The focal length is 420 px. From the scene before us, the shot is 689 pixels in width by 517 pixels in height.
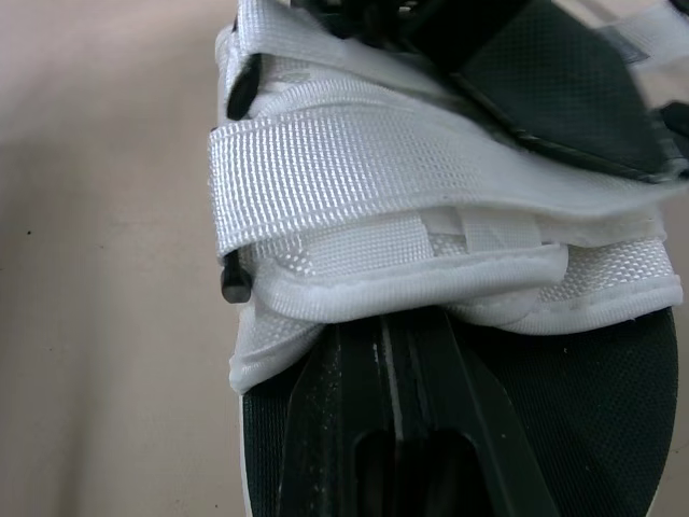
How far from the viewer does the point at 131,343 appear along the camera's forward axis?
0.118 metres

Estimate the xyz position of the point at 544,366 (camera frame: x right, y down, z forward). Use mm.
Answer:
(42, 23, 88)

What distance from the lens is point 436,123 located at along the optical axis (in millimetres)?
79

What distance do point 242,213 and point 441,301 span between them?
0.117ft

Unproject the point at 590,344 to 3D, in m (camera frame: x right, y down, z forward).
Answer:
(0.052, 0.018, 0.089)

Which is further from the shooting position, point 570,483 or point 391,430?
point 570,483

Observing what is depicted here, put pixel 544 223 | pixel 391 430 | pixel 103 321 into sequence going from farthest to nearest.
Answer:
pixel 103 321 > pixel 544 223 > pixel 391 430

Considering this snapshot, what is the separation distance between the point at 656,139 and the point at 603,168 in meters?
0.011

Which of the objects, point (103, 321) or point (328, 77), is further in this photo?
point (103, 321)

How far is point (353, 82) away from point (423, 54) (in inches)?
0.67

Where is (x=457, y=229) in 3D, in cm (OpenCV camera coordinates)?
(1.8, -0.5, 6.9)

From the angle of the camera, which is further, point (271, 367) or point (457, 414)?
point (271, 367)

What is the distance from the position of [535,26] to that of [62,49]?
0.209 m

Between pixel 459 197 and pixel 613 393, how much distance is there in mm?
54

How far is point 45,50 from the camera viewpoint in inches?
7.79

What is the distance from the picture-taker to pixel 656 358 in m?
0.087

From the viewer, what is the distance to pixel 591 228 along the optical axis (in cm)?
8.4

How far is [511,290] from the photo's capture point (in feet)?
0.252

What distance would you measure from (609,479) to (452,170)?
66mm

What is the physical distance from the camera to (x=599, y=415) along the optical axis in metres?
0.084

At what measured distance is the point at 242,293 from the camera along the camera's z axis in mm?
74

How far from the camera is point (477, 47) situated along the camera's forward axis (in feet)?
0.284

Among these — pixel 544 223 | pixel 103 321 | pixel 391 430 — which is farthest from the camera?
pixel 103 321
